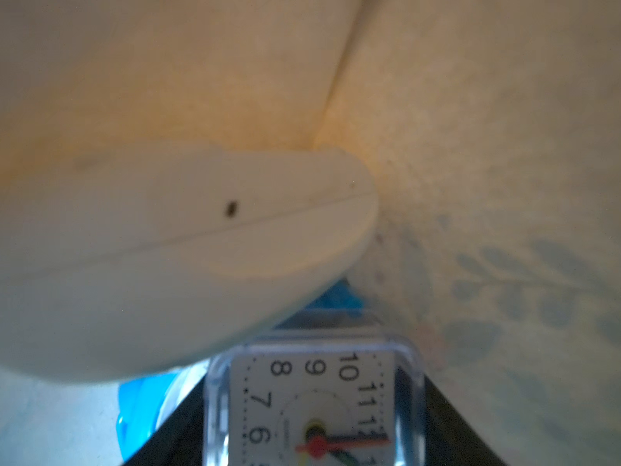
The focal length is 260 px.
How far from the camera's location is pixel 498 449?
0.095 metres

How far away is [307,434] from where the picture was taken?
2.66 inches

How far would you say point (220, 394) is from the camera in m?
0.068

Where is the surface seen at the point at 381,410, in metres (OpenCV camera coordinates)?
(0.019, 0.044, 0.069)

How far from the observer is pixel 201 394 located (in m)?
0.077

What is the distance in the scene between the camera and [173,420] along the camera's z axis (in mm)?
69

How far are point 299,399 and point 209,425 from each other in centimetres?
2.6

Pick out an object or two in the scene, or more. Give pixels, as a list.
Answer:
- small clear-cased square alarm clock (314, 399)

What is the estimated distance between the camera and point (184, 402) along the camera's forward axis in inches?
2.96

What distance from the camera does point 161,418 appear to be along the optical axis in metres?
0.111

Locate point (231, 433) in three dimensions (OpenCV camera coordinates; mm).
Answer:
(-20, 48, 67)

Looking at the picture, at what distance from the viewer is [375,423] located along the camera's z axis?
6.9cm
